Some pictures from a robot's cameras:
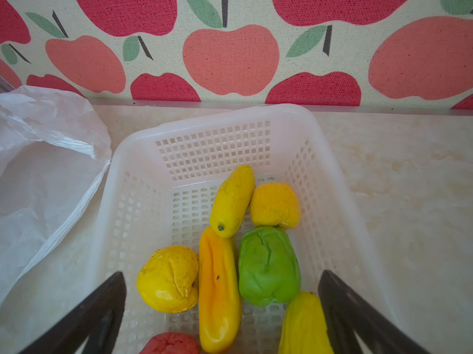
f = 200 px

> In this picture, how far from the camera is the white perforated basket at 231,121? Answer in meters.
0.264 m
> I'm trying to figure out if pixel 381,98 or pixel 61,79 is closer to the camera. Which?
pixel 381,98
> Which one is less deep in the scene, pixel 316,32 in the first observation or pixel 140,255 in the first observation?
pixel 140,255 in the first observation
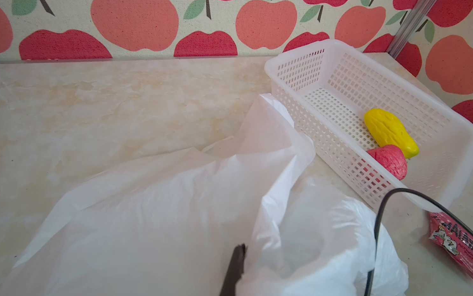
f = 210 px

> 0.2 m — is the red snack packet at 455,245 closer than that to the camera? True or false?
false
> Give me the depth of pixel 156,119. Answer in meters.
0.436 m
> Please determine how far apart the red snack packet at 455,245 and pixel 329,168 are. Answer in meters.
0.213 m
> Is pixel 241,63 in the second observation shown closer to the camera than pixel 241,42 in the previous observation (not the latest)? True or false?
false
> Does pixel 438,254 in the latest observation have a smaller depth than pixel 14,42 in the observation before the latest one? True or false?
true
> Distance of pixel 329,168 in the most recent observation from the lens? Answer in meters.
0.419 m
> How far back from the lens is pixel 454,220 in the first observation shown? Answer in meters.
0.286 m
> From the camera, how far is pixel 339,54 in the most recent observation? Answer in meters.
0.492 m
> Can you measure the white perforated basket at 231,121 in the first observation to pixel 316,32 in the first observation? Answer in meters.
0.211 m
